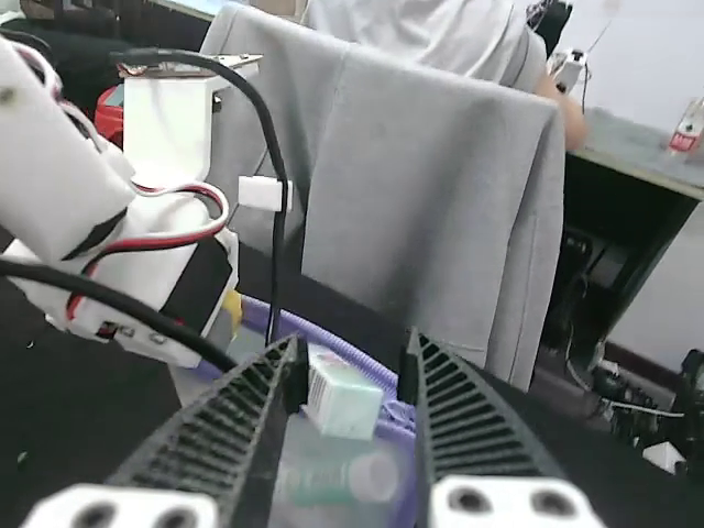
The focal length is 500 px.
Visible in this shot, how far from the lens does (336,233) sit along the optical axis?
62.7 cm

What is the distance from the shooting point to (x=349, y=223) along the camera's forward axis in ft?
2.031

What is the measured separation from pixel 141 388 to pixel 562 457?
1.148 ft

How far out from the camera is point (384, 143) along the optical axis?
1.883 feet

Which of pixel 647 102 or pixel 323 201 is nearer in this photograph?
pixel 323 201

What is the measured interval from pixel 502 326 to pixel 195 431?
605 mm

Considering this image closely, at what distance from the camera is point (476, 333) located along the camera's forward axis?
62.9 centimetres

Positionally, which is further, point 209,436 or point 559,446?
point 559,446

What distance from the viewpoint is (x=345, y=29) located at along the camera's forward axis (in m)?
0.678

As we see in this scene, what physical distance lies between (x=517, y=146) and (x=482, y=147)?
0.037m

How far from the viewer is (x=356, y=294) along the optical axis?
0.653 m

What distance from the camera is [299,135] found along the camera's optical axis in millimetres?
644

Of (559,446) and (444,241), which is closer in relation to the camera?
(559,446)

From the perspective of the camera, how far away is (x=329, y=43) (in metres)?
0.570

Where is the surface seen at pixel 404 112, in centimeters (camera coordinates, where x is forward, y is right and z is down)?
(55.8, 6.5, -16.4)

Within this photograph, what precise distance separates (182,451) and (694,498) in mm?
487

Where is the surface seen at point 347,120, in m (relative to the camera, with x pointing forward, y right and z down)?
(0.576, 0.001, -0.160)

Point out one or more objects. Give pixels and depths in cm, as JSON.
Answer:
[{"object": "grey jacket", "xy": [440, 165], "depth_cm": 57.1}]
